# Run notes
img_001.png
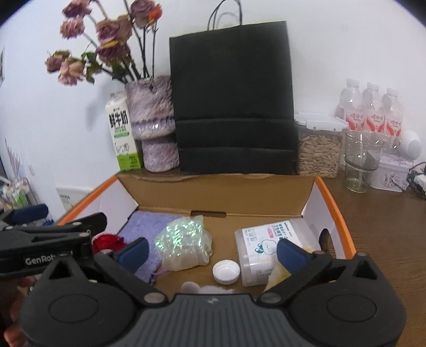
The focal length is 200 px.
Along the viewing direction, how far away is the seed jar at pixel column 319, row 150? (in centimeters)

About 36.1 cm.

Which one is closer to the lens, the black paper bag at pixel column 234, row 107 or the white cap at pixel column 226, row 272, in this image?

The white cap.

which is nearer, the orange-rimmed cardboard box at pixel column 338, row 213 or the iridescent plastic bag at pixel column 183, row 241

The orange-rimmed cardboard box.

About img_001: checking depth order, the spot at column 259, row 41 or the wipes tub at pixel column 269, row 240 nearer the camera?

The wipes tub at pixel column 269, row 240.

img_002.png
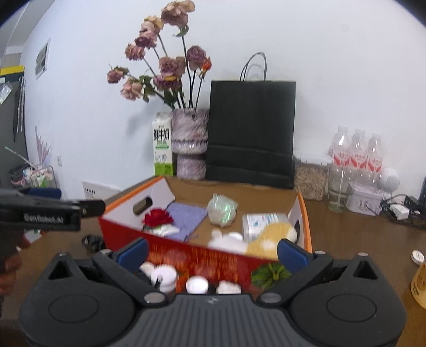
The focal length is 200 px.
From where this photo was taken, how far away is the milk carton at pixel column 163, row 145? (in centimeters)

About 68.4 cm.

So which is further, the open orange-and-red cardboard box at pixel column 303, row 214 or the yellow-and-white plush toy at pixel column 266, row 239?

The open orange-and-red cardboard box.

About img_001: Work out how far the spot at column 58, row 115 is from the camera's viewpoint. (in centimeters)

About 66.6 cm.

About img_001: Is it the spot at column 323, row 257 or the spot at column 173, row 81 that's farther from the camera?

The spot at column 173, row 81.

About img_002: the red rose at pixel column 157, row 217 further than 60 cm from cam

No.

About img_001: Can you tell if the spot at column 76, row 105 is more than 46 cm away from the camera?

Yes.

